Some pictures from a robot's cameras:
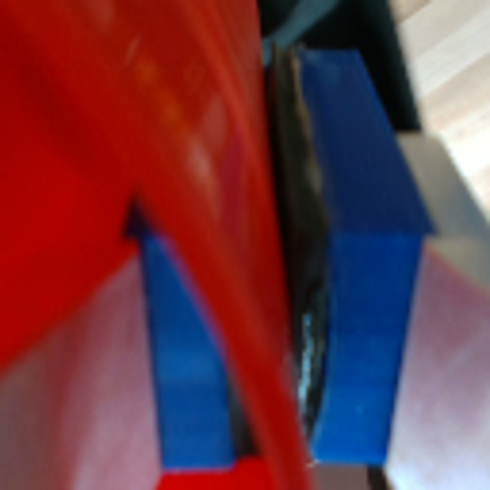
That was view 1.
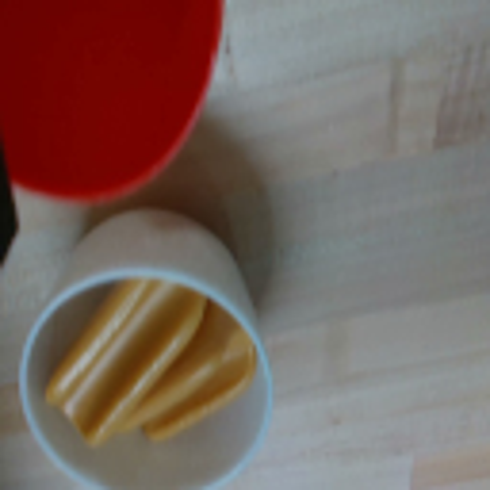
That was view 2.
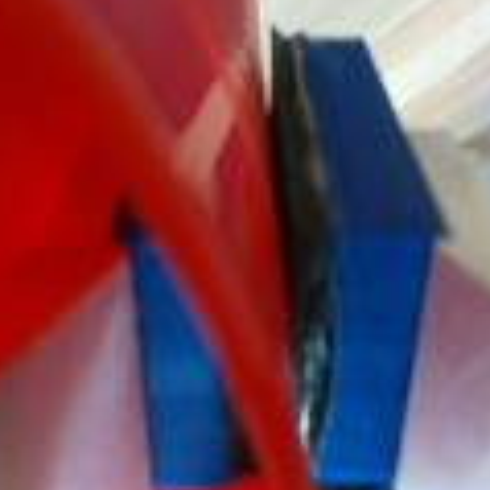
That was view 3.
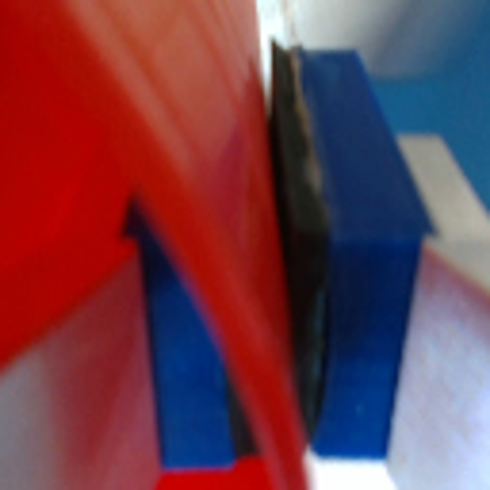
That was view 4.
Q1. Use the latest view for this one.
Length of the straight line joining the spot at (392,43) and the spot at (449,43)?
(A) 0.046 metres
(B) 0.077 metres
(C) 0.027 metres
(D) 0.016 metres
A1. C

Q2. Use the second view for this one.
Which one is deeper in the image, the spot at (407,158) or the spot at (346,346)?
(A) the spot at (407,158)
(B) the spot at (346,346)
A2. B

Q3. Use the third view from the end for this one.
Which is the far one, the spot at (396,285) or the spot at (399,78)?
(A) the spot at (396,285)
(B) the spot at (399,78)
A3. A

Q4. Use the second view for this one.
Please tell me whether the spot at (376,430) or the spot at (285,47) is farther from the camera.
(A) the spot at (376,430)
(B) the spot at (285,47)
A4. A

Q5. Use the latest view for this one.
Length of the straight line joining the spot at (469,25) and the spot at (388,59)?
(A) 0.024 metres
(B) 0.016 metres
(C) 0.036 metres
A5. C

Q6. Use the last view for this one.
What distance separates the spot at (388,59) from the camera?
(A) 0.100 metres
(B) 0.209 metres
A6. B

